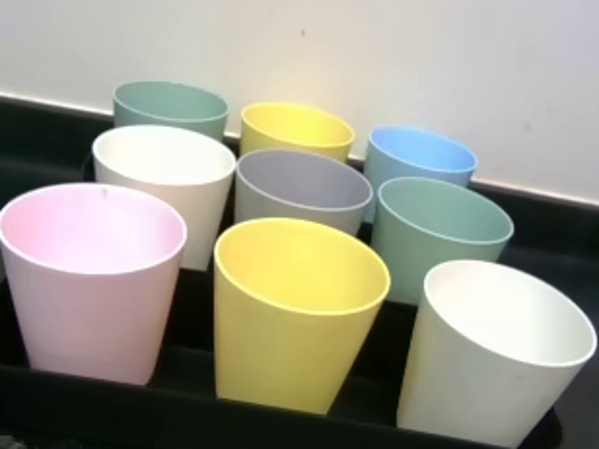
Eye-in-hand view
**Not the length, the width: how wide is the pink cup at (92,236)?
Options: 10.9 centimetres | 2.5 centimetres | 4.0 centimetres | 6.6 centimetres**
6.6 centimetres

**At what distance from the camera does the black tray appear?
Options: 46.7 centimetres | 81.6 centimetres | 15.3 centimetres | 26.7 centimetres**
26.7 centimetres

**Is the breadth of the white cup at (477,310) smaller than 5 centimetres?
Options: No | Yes**
No

